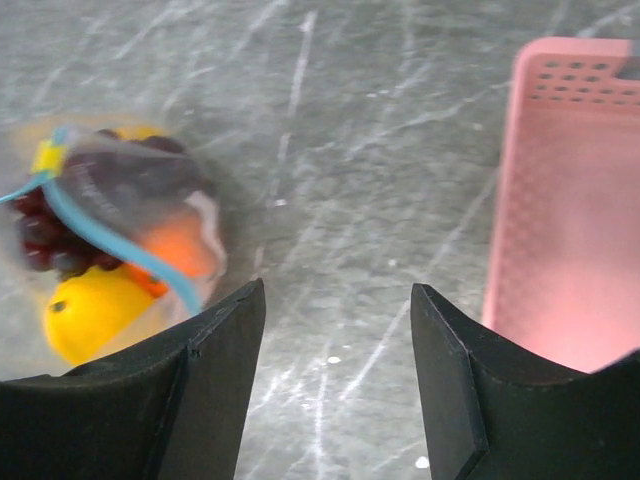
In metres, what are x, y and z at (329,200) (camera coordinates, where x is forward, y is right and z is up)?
(0.374, 0.009, 0.034)

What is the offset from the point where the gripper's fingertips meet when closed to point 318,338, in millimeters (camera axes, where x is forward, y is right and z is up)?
(219, -7, -65)

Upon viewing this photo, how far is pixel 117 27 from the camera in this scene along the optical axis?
44.6 centimetres

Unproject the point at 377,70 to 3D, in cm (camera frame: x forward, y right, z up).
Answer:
(37.1, 5.0, 14.7)

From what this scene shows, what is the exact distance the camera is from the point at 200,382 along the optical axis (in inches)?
3.56

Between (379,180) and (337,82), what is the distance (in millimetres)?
96

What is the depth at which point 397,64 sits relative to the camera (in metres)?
0.37

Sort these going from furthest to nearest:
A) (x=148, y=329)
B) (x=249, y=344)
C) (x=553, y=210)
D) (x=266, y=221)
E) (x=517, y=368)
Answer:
(x=266, y=221) → (x=553, y=210) → (x=148, y=329) → (x=249, y=344) → (x=517, y=368)

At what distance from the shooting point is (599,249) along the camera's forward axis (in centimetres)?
31.0

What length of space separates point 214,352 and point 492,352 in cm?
5.9

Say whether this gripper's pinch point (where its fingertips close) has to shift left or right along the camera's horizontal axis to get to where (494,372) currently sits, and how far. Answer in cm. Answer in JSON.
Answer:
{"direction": "right", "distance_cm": 2.2}

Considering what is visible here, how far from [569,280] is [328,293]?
19.0 centimetres

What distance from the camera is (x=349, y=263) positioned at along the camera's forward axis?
14.39 inches

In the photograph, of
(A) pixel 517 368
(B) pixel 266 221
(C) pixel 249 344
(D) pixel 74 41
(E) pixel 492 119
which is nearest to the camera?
(A) pixel 517 368

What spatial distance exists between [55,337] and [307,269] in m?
0.18

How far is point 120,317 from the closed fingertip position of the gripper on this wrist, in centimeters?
19.8

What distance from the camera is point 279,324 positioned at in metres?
0.38

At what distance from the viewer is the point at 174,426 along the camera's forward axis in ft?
0.26

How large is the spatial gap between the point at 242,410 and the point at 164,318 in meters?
0.20

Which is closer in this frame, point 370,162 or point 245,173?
point 370,162

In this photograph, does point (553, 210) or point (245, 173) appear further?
point (245, 173)

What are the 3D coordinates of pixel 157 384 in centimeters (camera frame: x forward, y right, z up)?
(7.2, -2.6, -2.3)

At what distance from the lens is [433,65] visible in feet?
1.18

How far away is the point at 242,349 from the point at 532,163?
0.29 m

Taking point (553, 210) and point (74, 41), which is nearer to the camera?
point (553, 210)

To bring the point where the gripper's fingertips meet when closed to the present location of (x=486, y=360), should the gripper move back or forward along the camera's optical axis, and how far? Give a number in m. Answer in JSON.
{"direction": "back", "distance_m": 0.072}

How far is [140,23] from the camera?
0.44m
